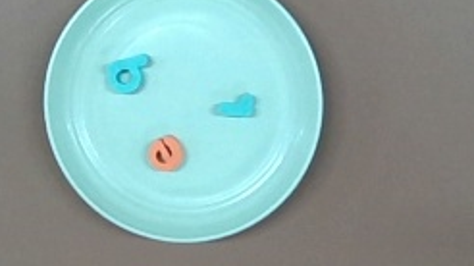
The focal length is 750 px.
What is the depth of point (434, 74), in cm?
54.5
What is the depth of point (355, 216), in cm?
56.6
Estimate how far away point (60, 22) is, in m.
0.549
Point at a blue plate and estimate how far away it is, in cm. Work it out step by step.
Position in the image: (182, 53)
Opposite edges: (45, 104), (322, 104)
Span in the image = 322 − 45 = 277 px
Actual span ≈ 19.9 cm
Distance from the camera = focal length × actual span / span in the image = 750 × 19.9 / 277 = 53.9 cm
